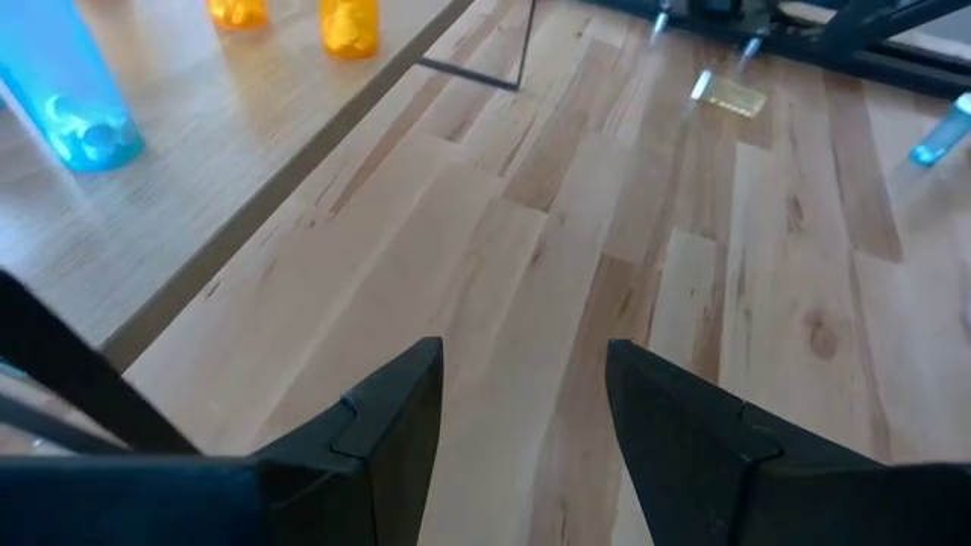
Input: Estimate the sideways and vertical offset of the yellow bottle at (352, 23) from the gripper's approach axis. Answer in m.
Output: 0.064 m to the left; 0.083 m up
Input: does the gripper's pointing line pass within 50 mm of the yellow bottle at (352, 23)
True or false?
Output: false
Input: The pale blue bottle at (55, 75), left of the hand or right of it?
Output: left
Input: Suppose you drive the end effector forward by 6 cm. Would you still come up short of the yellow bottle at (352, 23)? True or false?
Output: true
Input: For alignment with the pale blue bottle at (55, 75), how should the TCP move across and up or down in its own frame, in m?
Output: 0.125 m to the left; 0.062 m up
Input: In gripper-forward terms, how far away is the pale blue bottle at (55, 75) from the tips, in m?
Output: 0.042 m
